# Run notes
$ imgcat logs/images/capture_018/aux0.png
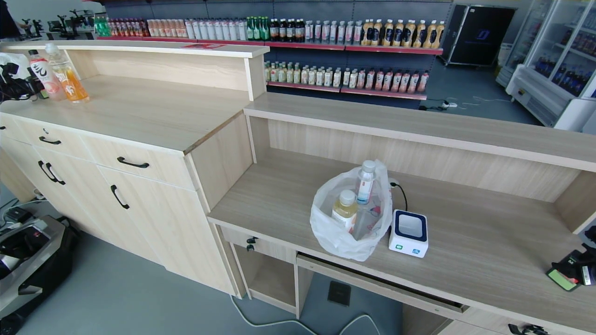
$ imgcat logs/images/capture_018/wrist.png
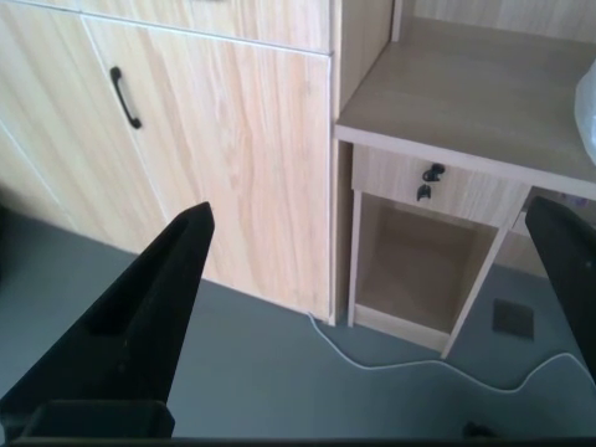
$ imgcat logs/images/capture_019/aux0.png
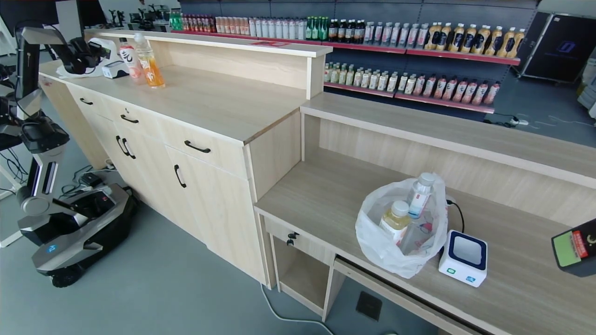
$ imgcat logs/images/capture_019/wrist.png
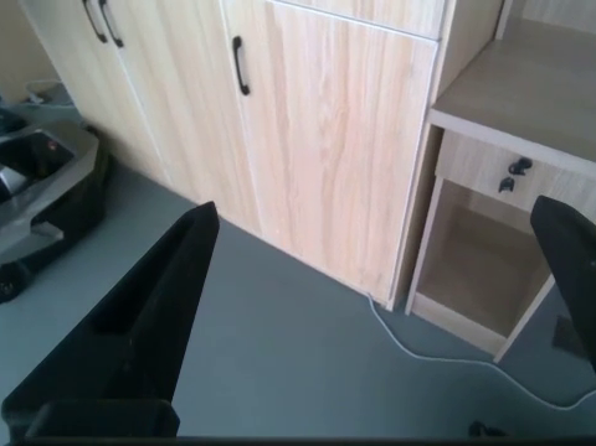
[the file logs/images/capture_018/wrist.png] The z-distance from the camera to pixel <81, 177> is 89.5 cm.
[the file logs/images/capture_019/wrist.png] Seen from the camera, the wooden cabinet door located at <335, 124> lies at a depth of 69.1 cm.
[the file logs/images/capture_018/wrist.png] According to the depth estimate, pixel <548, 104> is 56.6 cm from the camera.
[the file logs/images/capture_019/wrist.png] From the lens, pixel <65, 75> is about 113.5 cm away.
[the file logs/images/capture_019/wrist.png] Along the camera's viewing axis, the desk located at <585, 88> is 58.8 cm out.
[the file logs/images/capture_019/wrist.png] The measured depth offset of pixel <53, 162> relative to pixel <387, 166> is 47.8 cm.
